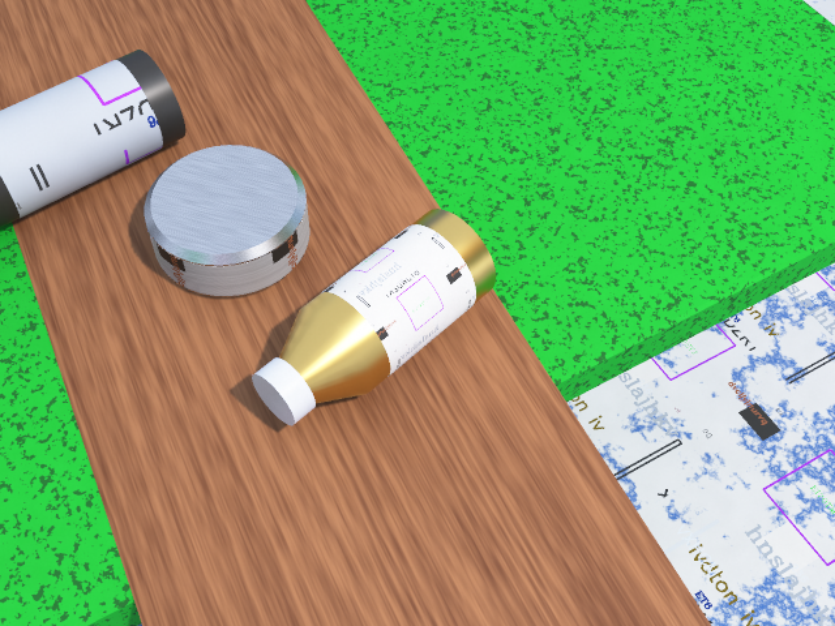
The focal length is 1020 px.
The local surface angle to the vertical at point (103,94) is 70 degrees.
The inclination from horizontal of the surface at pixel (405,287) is 22 degrees.
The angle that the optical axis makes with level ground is 54 degrees.
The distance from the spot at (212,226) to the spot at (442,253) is 0.12 m.
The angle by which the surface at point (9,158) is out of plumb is 49 degrees.
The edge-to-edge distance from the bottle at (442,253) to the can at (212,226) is 0.04 m.
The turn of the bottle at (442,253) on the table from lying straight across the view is 45 degrees.
